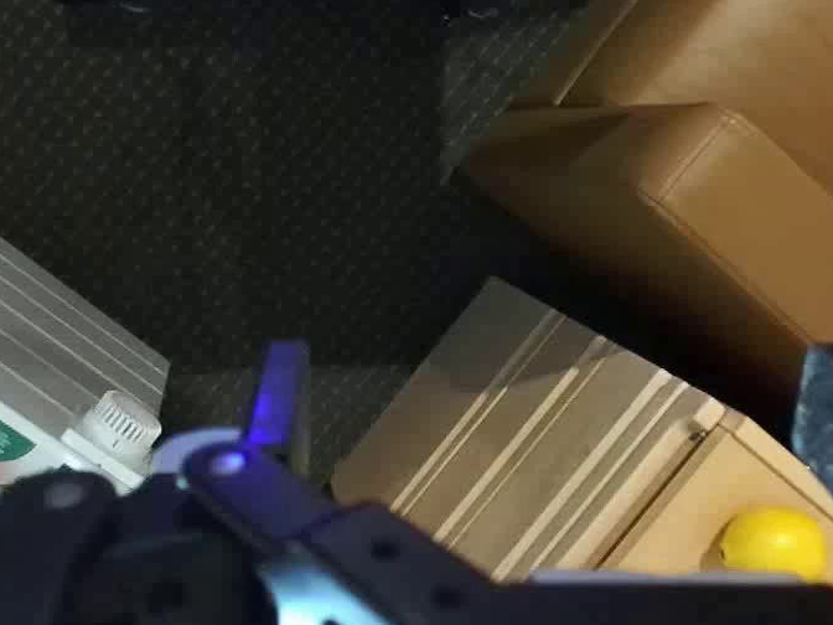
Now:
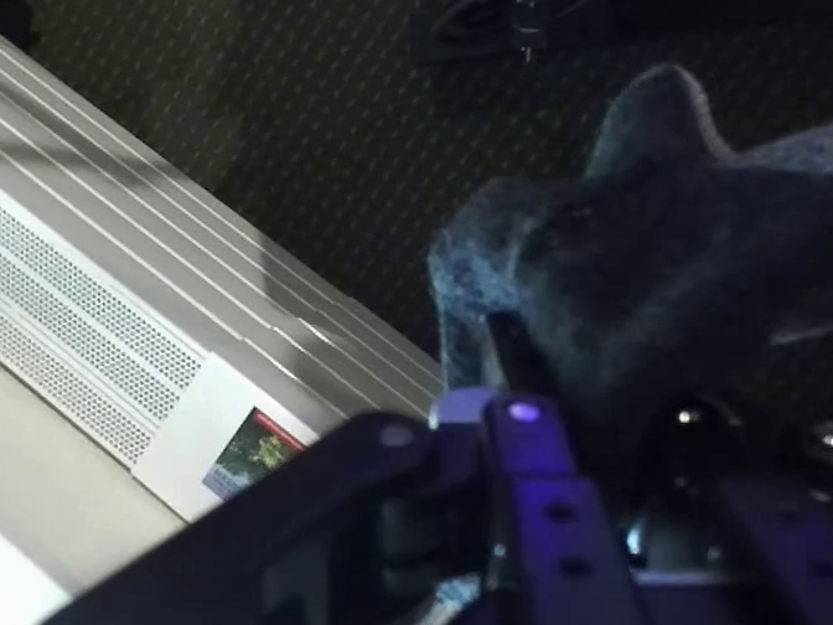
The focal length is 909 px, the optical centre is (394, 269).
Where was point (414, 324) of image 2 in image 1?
[42, 247]
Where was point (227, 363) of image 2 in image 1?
out of view
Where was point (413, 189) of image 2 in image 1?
[44, 112]
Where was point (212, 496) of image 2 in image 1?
out of view
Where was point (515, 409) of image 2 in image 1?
on the gripper
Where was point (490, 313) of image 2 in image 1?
moved
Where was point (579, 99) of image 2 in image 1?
[210, 41]
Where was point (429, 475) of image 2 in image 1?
on the gripper
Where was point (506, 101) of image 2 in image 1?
[140, 34]
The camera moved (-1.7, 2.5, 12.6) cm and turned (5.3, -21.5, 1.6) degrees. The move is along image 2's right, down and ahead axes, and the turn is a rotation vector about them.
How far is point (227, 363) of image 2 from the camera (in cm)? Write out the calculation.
Match in image 1: out of view, so can't triangulate
Estimated depth ≈ 69.1 cm
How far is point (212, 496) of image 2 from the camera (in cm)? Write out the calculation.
Match in image 1: out of view, so can't triangulate
Estimated depth ≈ 69.9 cm
